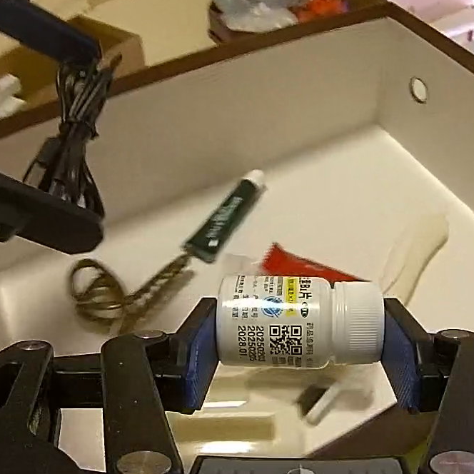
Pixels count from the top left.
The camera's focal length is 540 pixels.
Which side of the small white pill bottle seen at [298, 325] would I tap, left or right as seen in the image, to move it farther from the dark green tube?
left
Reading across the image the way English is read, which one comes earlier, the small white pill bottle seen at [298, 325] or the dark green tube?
the dark green tube
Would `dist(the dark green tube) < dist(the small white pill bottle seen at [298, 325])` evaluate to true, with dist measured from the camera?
no
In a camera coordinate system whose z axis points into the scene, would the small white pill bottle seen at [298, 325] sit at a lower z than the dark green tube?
yes
